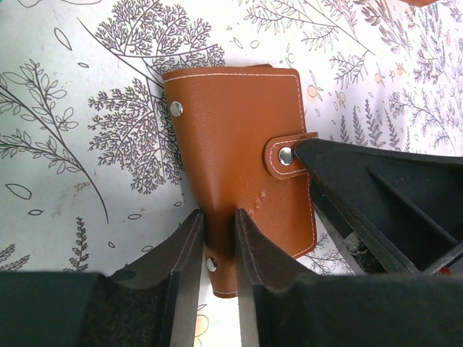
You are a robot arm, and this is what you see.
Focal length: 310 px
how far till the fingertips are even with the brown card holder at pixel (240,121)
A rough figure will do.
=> About 3 cm, forward only.
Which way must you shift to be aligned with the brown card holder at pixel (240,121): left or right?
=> That's right.
